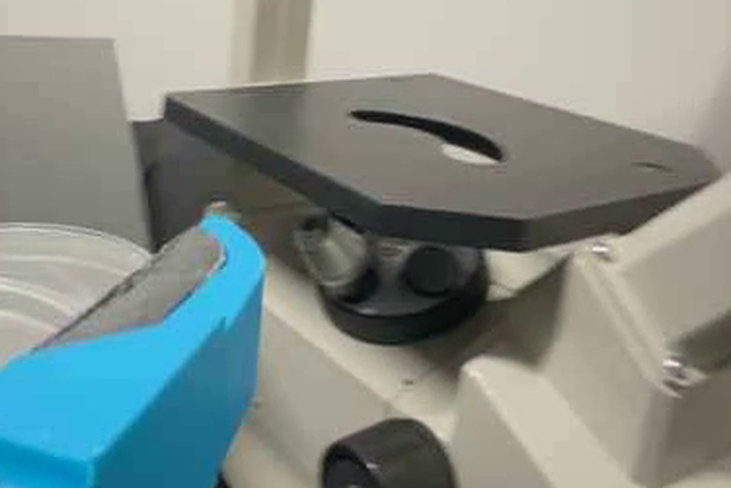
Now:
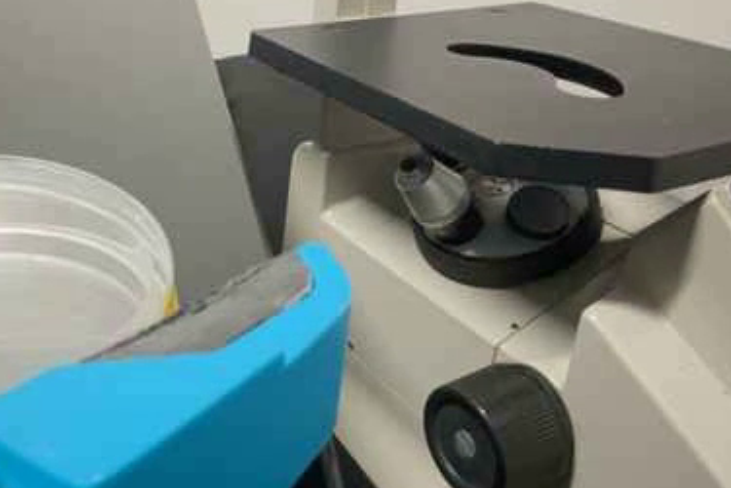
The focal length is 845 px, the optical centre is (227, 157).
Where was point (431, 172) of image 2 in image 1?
[331, 233]
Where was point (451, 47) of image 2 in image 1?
[351, 114]
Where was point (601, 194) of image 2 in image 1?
[489, 255]
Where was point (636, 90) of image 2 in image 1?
[516, 157]
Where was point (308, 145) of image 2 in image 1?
[220, 205]
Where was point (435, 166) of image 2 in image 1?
[336, 227]
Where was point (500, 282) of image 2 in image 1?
[393, 339]
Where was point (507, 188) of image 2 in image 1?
[403, 249]
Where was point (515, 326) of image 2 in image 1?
[406, 382]
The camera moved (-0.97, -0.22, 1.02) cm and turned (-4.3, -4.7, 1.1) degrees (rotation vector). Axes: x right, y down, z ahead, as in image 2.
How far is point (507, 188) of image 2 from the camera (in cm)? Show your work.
In image 1: (403, 249)
Lens distortion: small
With the camera's turn undone = (403, 249) rotated by (4.3, 4.7, -1.1) degrees = (477, 182)
Shift in x = 477 - 507 = -30 px
Pixels from centre = 477 - 227 = 250 px
Depth = (focal length * move right - pixels from centre * move ahead) / shift = (845 * (-0.97) - 250 * 1.02) / (-30) = (-819.65 - 255) / (-30) = -1074.65 / (-30) = 35.8 cm
